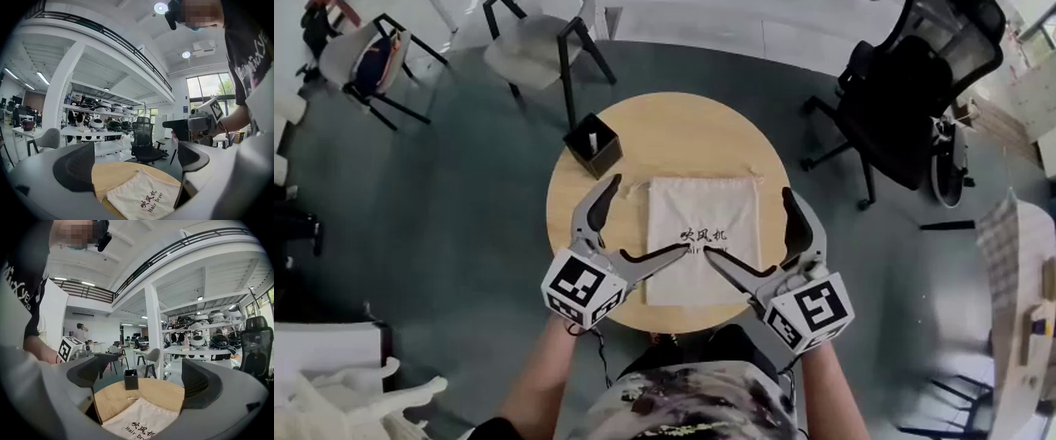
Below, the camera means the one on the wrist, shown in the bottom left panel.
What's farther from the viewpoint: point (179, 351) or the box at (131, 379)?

point (179, 351)

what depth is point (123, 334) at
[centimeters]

581.2 centimeters

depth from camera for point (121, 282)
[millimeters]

4710 millimeters

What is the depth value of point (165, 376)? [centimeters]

162.1 centimeters

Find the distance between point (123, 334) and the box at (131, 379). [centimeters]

562.5 centimeters

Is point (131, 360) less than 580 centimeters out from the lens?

yes

